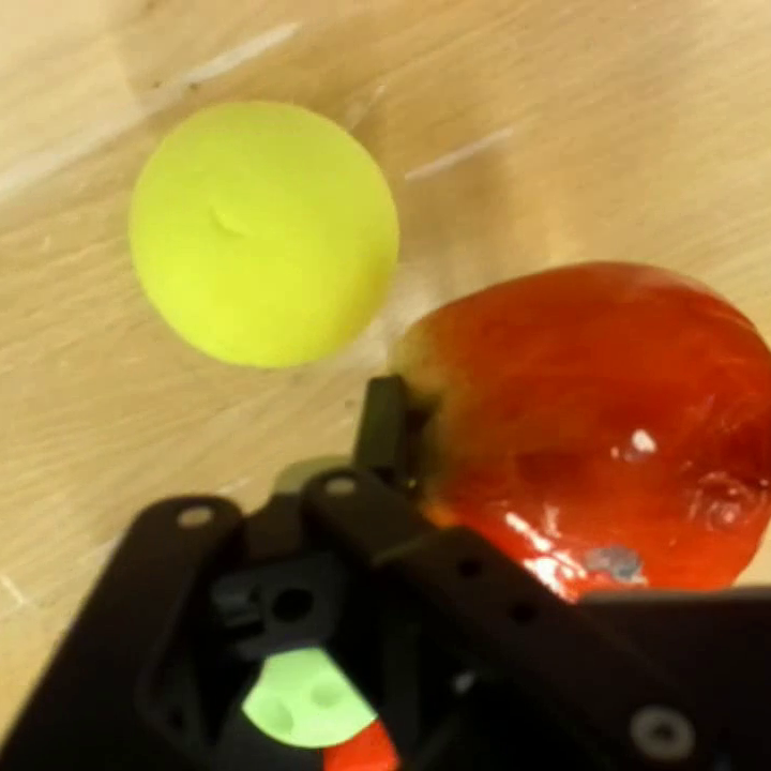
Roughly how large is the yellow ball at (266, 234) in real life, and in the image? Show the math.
Real span ≈ 5.7 cm
Opposite edges: (130, 234), (397, 234)
Span in the image = 397 − 130 = 267 px
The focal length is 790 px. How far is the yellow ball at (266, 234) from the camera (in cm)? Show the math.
Depth = focal length × real span / span in the image = 790 × 5.7 / 267 = 16.9 cm
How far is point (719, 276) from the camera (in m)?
0.246
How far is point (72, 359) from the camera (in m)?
0.237
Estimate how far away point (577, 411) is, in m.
0.130
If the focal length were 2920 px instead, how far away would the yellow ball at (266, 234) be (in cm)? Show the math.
Depth = focal length × real span / span in the image = 2920 × 5.7 / 267 = 62.3 cm
